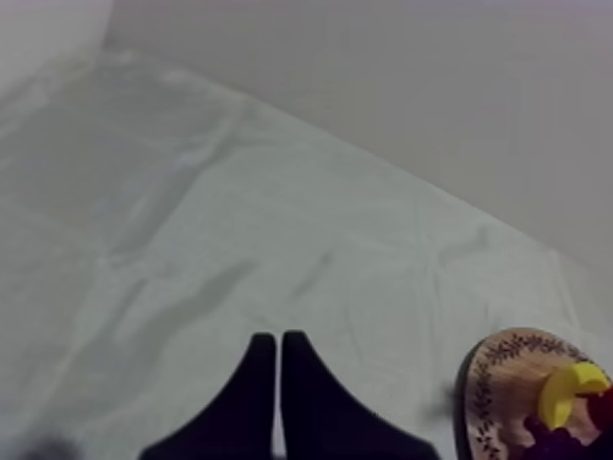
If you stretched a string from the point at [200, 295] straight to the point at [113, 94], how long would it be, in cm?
Estimated: 32.8 cm.
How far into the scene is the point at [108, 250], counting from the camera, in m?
About 0.375 m.
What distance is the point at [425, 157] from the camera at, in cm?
Roughly 66.9 cm from the viewpoint.
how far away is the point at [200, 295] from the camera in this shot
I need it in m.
It's about 0.376 m away.
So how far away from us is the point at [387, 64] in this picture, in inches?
It's about 24.2 in away.
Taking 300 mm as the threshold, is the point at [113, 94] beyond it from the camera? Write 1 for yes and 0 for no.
1
